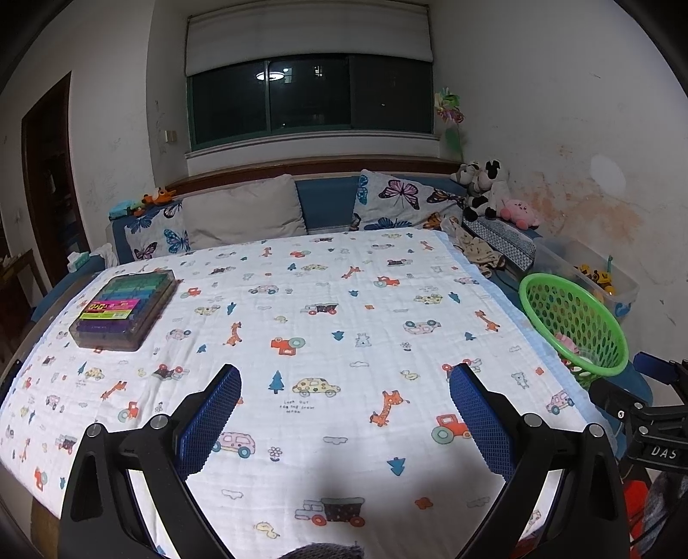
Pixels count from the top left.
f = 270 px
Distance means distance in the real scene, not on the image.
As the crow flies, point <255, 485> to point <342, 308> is 27.4 cm.
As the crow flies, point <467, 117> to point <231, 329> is 191.3 cm.
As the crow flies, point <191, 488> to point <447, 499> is 22.7 cm.
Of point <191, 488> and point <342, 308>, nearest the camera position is point <191, 488>.
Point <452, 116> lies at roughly 121.9 cm from the camera.
